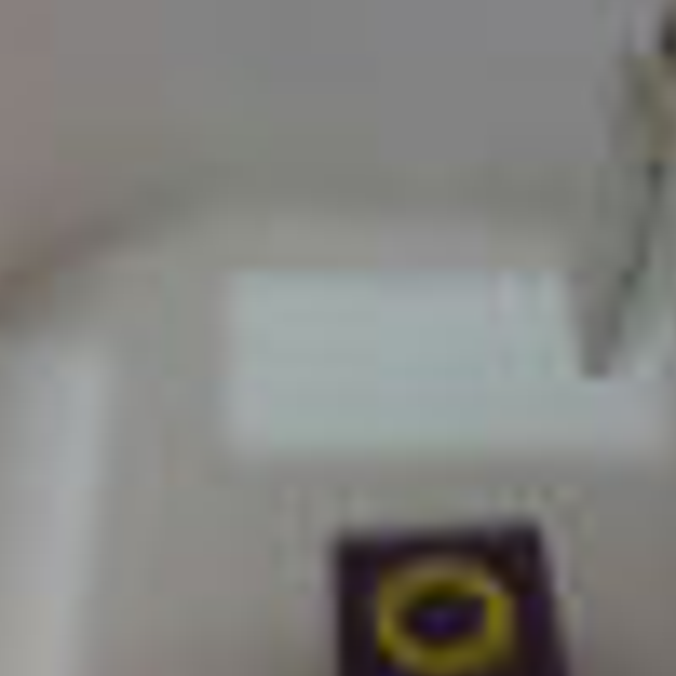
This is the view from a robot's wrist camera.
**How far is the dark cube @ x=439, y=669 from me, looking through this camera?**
8.8in

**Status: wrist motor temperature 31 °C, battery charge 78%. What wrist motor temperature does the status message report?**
31 °C

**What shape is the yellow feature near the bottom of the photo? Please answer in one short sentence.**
It is a rounded ring with an open centre.

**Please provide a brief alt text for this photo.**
Blurry view of a yellow ring on a dark box-like object

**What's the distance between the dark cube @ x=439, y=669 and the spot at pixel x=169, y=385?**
4.0in

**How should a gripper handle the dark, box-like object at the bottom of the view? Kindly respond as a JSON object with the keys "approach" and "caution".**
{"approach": "Centre the gripper over the object and close gently on two opposite sides.", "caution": "Part of the object lies outside the view, so confirm its full outline before grasping."}

